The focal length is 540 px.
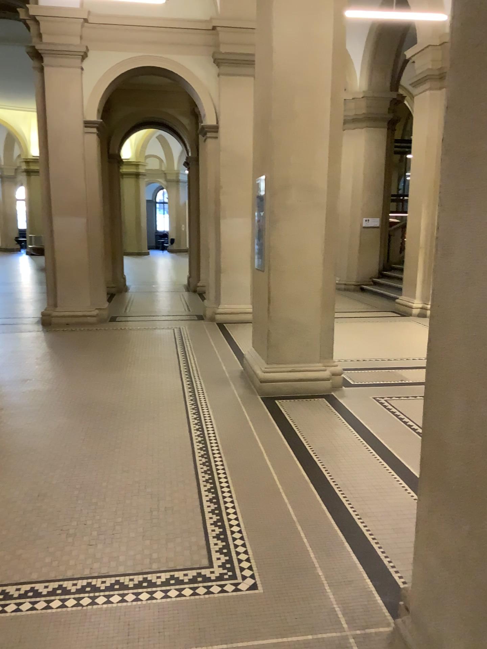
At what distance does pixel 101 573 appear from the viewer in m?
2.50

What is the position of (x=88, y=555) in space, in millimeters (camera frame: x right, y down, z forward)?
(-750, 1161, 2629)

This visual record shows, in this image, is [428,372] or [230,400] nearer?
[428,372]

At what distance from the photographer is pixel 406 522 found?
2.93 m

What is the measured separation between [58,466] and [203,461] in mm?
957

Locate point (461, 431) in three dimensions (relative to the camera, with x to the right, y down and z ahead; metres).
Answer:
(0.64, 0.33, 1.58)

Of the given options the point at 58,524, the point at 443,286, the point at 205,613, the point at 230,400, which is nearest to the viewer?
the point at 443,286

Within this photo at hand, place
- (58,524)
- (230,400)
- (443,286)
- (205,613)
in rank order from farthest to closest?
(230,400) > (58,524) > (205,613) > (443,286)

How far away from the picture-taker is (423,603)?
1738 millimetres

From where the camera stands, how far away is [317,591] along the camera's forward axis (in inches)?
94.2

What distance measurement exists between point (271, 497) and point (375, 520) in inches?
24.2

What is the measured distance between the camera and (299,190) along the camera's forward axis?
4934mm

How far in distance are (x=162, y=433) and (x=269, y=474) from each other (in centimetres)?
101

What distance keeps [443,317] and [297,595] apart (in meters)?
1.47

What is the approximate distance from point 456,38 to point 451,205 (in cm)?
46

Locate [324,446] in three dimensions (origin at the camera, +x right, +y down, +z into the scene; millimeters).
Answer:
(607, 952, 3979)

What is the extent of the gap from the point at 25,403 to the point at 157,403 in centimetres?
116

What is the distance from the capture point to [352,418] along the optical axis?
4.53m

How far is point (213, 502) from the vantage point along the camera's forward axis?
315cm

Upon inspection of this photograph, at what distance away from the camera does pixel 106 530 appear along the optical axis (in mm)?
2844

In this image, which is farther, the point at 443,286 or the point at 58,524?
the point at 58,524

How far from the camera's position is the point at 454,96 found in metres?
1.52
